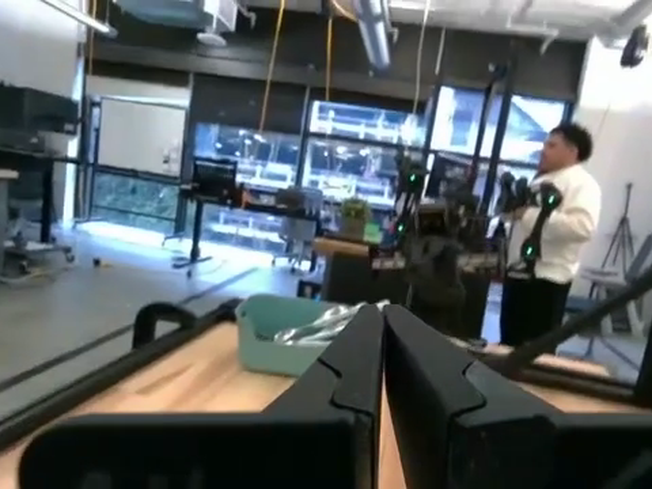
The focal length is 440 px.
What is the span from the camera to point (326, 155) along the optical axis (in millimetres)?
4287

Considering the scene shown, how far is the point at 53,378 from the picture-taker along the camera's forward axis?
2.151 meters

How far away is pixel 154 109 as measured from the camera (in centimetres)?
453.4

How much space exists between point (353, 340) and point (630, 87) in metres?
4.558

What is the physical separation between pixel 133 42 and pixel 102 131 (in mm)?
944

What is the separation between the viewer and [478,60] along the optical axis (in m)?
3.963

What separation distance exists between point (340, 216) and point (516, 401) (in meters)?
2.306

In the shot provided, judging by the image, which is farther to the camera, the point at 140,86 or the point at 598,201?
the point at 140,86

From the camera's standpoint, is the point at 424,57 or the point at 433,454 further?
the point at 424,57

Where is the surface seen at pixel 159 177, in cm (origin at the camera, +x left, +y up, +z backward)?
(171.2, 69.2, -459.8)

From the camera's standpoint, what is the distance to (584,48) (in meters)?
3.797

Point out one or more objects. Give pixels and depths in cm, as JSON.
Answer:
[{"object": "person", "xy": [564, 204], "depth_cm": 200.2}]

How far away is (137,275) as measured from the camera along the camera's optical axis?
4.104 metres

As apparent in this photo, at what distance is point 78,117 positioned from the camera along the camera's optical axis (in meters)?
4.042

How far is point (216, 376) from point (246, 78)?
420.6cm

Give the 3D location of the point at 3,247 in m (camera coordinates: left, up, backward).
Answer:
(2.376, -0.026, -3.299)

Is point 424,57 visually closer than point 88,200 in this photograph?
Yes

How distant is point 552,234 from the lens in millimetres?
1996
